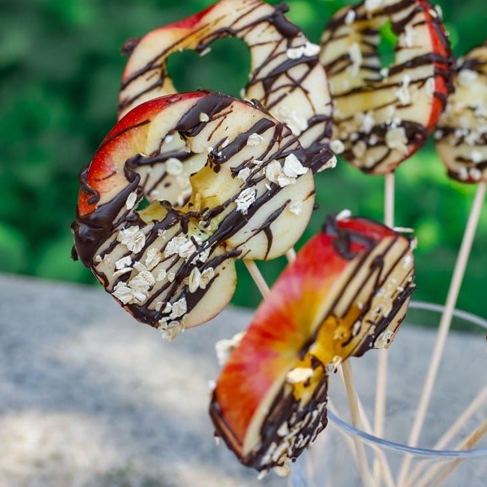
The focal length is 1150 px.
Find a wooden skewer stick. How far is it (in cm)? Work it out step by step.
Location: (381, 351)
Endpoints: (379, 434), (391, 172)
Apparent size = √((391 − 379)² + (434 − 172)²) = 262 px
Real size ≈ 10.0 cm
Distance = focal length × real size ÷ apparent size = 1150 × 10.0 ÷ 262 = 43.9 cm
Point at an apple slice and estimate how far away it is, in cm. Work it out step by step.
Location: (309, 339)
Endpoints: (233, 451), (385, 227)
Apparent size = √((385 − 233)² + (451 − 227)²) = 271 px
Real size ≈ 7.9 cm
Distance = focal length × real size ÷ apparent size = 1150 × 7.9 ÷ 271 = 33.5 cm
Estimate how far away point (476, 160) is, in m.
0.466
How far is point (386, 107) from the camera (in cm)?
45.0
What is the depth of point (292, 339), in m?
0.334
